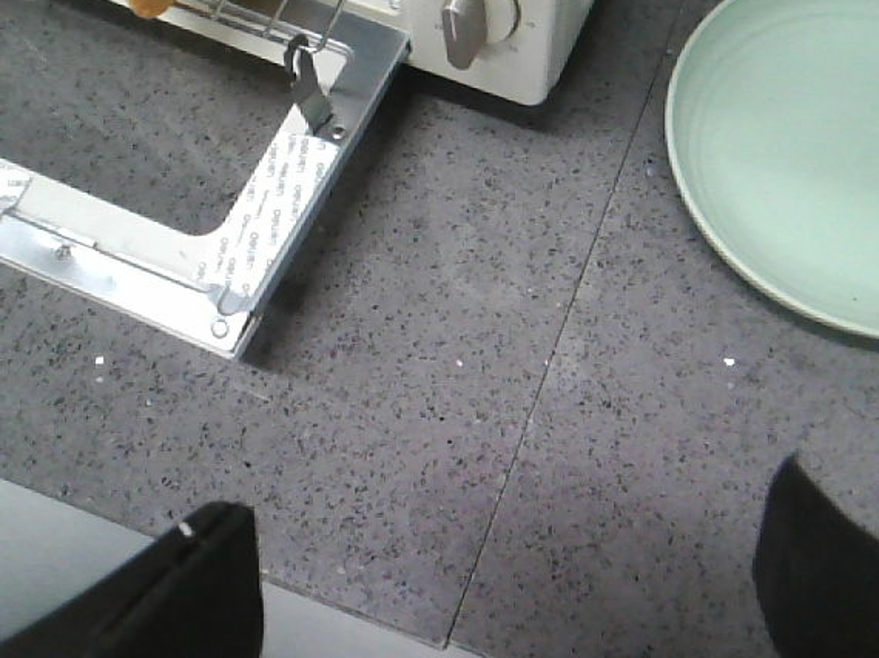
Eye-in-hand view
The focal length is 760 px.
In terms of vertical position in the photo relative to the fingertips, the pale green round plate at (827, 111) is further up.
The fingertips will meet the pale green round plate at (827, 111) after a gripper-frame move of 16 cm to the right, 5 cm up and 29 cm forward.
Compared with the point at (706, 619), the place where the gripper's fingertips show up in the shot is higher.
